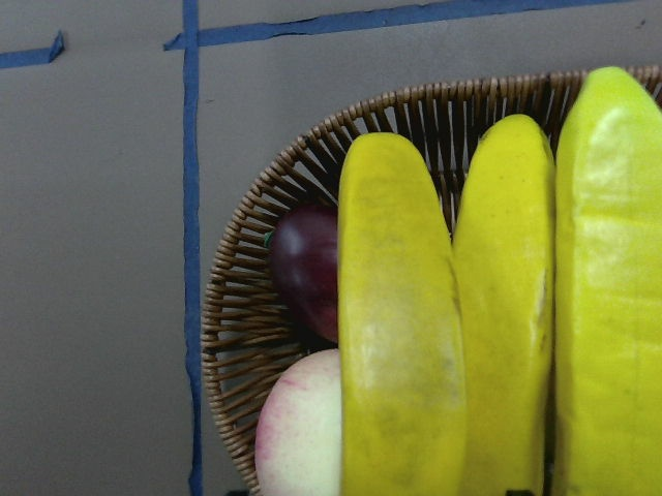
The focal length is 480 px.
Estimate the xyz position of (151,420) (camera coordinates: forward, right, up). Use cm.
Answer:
(28.2, -10.6, -10.2)

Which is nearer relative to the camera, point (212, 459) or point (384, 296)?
point (384, 296)

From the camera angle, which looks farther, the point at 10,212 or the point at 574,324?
the point at 10,212

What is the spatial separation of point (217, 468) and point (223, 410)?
0.225ft

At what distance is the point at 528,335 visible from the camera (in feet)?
0.506

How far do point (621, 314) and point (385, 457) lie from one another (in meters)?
0.078

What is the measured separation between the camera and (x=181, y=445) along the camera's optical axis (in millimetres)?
278

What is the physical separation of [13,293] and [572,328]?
1.029ft

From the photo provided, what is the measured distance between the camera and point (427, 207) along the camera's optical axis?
168 millimetres

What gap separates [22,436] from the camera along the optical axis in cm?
29.6

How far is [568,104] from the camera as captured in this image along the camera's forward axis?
21.0 cm

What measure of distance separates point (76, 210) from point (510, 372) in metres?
0.263

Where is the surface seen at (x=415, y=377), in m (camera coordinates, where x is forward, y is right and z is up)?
(0.136, 0.024, -0.037)

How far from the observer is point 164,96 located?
0.931 ft

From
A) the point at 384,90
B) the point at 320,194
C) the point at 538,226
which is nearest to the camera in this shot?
the point at 538,226

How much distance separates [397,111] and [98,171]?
0.187 m

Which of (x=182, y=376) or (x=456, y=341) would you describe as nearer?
(x=456, y=341)

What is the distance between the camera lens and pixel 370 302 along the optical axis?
14.4 centimetres

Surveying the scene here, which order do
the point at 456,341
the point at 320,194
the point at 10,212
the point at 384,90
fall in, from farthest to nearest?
the point at 10,212 → the point at 384,90 → the point at 320,194 → the point at 456,341

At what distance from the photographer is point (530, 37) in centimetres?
24.9

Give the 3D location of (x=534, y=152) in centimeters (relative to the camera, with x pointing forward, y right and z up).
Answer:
(18.2, 7.7, 3.6)

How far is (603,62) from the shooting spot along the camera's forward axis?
24.3 cm

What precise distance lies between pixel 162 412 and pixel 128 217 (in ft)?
0.385
